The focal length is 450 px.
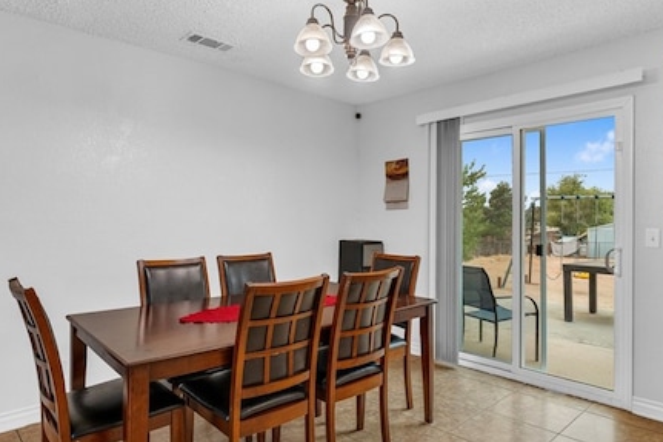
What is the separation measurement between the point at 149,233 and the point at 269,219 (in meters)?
1.09

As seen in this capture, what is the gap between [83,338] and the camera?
2.06 meters

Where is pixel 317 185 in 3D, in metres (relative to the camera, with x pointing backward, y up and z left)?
(-4.47, 0.35, 0.14)

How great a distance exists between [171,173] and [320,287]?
1996mm

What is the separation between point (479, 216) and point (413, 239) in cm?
67

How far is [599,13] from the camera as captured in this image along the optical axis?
272 centimetres

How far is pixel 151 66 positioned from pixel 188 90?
1.02 ft

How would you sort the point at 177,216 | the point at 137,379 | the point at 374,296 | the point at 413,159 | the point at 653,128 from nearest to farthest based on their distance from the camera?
the point at 137,379, the point at 374,296, the point at 653,128, the point at 177,216, the point at 413,159

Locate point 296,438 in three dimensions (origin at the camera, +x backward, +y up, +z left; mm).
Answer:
(-2623, -1249, 204)

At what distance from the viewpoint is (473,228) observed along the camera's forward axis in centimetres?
399

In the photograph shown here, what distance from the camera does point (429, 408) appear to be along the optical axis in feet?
9.26

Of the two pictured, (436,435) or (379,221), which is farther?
(379,221)

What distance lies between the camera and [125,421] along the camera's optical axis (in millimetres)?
1621

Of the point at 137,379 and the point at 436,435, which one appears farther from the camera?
the point at 436,435

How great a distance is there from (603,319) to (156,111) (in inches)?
141

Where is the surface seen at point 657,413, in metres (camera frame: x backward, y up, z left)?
(-2.90, -1.22, -2.07)

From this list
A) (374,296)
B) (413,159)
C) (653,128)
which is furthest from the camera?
(413,159)

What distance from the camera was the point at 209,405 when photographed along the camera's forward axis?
1924mm

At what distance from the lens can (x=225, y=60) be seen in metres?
3.57

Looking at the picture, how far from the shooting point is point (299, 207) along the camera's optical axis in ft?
14.2

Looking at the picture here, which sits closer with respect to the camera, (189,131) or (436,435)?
(436,435)

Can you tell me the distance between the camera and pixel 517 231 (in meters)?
3.63

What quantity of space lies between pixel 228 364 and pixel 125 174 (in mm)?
1926
